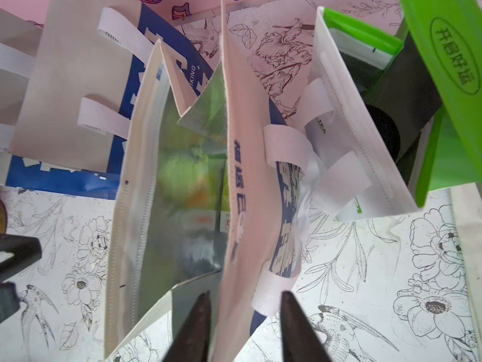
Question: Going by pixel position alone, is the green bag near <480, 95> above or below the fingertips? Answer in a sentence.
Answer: In the 2D image, the green bag near <480, 95> is above the fingertips.

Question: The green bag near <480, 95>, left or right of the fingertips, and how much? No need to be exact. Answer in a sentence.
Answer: The arm's lateral step to align the jaws with the green bag near <480, 95> is 11 cm to the right.

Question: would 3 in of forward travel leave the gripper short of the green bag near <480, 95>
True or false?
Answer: False.

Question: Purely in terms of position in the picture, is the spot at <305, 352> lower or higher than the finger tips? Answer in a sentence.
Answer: In the picture, the spot at <305, 352> appears lower than the finger tips.

